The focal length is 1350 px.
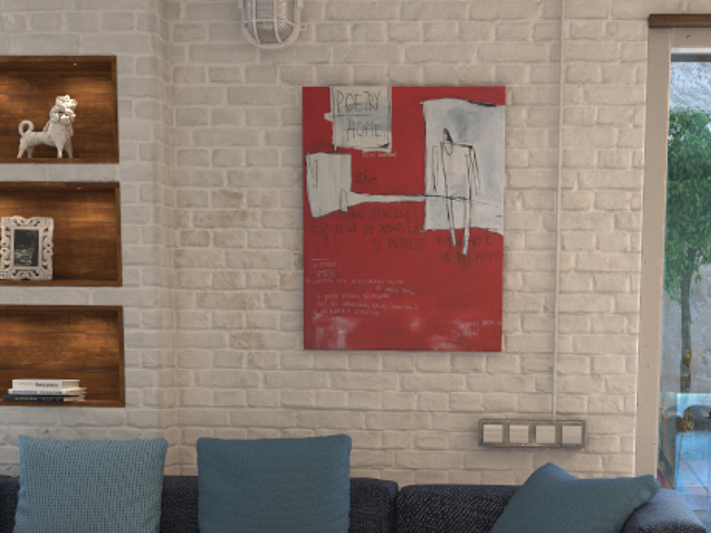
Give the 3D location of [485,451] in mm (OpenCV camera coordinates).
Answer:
(488, 688, 5067)

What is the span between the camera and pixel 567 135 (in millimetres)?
5088

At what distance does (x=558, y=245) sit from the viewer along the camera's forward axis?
5.05 metres

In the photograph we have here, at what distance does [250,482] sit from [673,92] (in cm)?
212

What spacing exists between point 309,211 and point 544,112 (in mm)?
935

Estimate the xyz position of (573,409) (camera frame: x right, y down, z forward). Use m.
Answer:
(0.82, 0.53, 5.02)

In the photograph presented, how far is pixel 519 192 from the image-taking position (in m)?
5.10

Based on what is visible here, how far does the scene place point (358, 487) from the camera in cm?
470

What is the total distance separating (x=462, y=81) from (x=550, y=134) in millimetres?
374

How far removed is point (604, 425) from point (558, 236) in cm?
72

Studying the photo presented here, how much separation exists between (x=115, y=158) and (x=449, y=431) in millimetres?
1564

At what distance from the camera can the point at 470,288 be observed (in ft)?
16.7

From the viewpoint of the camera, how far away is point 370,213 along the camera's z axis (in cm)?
515

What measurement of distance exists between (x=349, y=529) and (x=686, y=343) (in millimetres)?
1482

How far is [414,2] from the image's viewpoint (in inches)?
205

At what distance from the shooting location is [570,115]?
5.09 m

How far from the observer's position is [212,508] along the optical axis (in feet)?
15.1

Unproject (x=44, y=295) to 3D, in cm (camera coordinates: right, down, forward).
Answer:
(-114, 12, 517)
